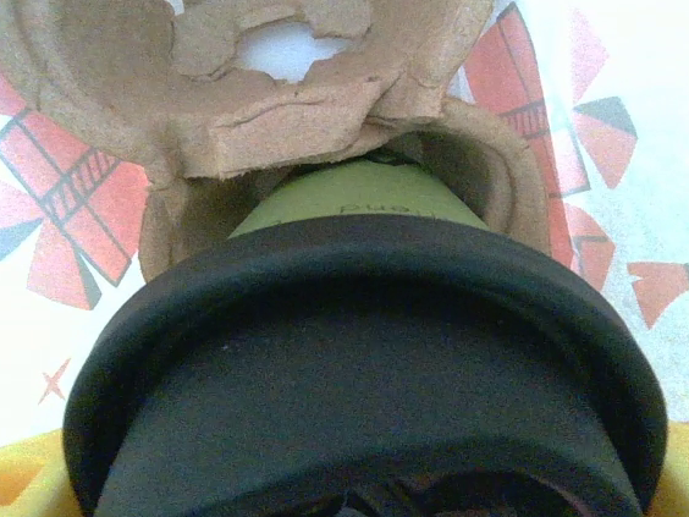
**Work out how far the surface at column 87, row 98 is from the camera's viewpoint. (in cm) Reply in plain English.**
That's 10.3 cm.

**camera to the surface at column 401, row 314 distance pls
(in cm) Reply in plain English.**
Approximately 6.1 cm.

**what depth is the surface at column 178, row 86 at
(in cm) Reply in plain English.**
Looks like 12.4 cm.

**How much farther off is the surface at column 80, row 480 than the surface at column 448, row 414? (in cm) Reply in plain English.**
Approximately 2.4 cm.

**If you measured from the camera, how much farther would the surface at column 328, row 133 be than the surface at column 551, row 361? (in cm) Reply in plain English.**
Depth difference is 4.1 cm.

